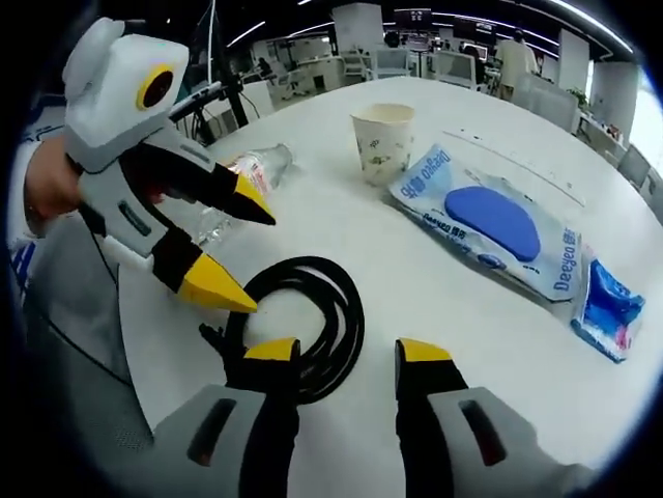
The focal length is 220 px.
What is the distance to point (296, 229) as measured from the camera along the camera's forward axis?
211mm

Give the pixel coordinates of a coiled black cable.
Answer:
(350,311)

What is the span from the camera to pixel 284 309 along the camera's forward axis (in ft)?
0.52

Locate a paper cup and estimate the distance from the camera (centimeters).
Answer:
[381, 140], 18.8 centimeters

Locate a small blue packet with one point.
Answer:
(611, 311)

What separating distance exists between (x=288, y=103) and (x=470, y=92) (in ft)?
12.51

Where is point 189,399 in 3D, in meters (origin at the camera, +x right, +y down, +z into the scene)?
(-0.124, 0.128, 0.107)

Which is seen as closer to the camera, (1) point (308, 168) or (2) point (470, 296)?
(2) point (470, 296)

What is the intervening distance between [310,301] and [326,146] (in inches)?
9.89

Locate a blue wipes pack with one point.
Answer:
[497,223]

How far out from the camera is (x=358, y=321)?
0.463 ft

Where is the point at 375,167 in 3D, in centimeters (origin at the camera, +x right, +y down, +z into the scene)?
(3.4, -7.8, 21.9)

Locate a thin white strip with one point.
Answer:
(508, 156)

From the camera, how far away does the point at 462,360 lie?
0.12 meters

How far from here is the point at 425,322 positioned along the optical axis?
0.455ft

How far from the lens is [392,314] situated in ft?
0.48

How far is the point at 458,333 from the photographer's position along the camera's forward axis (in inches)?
5.06

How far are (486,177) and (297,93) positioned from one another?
15.884 ft

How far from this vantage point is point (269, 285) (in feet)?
0.54

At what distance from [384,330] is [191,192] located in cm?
17.3

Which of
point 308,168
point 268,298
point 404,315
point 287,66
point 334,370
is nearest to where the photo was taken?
point 334,370

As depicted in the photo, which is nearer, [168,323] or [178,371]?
[178,371]
